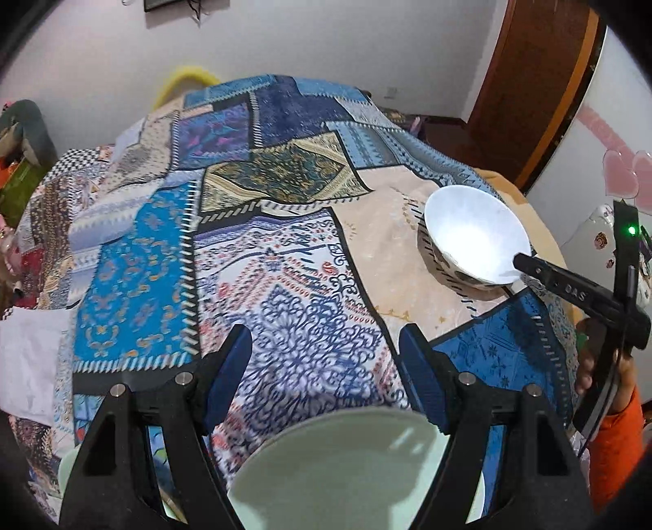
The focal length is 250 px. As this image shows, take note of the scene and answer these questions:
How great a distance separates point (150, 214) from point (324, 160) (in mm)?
287

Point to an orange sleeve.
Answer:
(620,428)

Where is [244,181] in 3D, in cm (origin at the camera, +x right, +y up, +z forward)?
(-11.7, 11.7, 33.0)

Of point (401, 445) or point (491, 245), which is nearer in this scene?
point (401, 445)

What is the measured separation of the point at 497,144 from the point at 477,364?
208.0 cm

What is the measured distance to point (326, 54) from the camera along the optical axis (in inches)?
41.21

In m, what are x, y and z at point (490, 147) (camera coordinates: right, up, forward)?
(1.358, 0.960, 1.579)

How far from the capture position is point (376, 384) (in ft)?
0.600

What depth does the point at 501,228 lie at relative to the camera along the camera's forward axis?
265mm

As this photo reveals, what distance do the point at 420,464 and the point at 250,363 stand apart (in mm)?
162

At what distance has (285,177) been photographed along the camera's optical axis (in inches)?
14.41

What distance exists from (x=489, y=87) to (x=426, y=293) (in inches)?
85.70

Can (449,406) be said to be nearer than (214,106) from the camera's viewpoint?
Yes

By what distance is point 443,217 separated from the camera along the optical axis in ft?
0.934

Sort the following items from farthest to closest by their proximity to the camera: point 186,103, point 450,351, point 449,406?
point 186,103, point 450,351, point 449,406

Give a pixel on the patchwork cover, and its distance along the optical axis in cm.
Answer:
(285, 285), 23.4 cm

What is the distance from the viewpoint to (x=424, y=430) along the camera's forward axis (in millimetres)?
144

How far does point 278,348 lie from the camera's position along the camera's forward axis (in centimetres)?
19.6

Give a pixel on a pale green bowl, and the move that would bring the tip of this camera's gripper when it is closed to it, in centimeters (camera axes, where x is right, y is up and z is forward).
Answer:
(346, 469), offset (1.5, -11.7, 0.7)

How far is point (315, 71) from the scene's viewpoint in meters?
1.133
